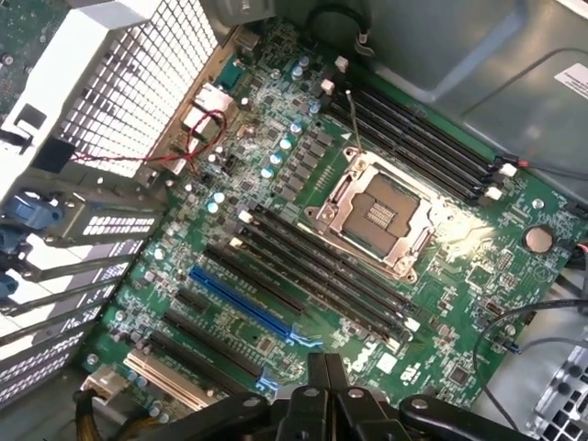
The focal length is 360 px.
The spot at x=250, y=159 has a depth from the camera of 28.5 cm.
Looking through the camera, the spot at x=286, y=306 is about 27.6 cm away.
The camera is separated from the spot at x=197, y=35 by 22.0 cm.
Checking the spot at x=39, y=226 against the spot at x=196, y=312, the farther from the camera turns out to be the spot at x=196, y=312.
